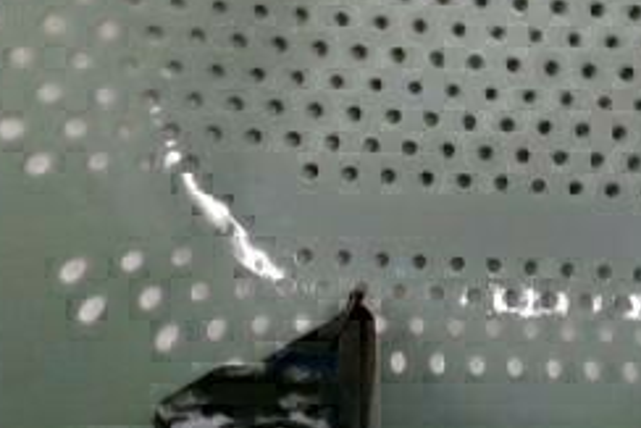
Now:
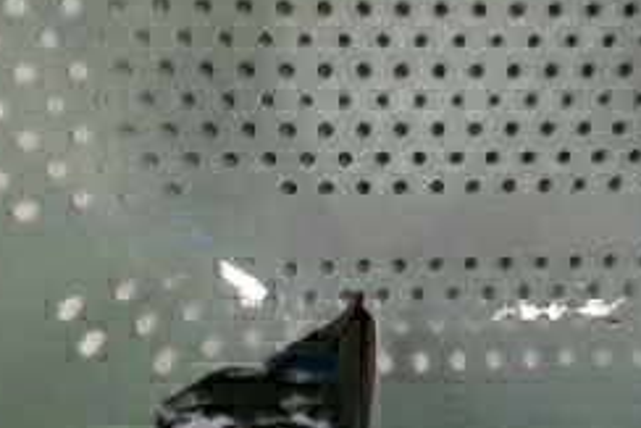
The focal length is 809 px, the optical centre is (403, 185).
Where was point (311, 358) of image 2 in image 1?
on the gripper
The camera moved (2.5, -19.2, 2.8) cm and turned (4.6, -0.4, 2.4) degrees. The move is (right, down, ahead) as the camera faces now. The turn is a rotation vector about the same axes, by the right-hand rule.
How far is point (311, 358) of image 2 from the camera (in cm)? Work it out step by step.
In image 1: it moves with the camera, so can't triangulate
Depth ≈ 13.1 cm
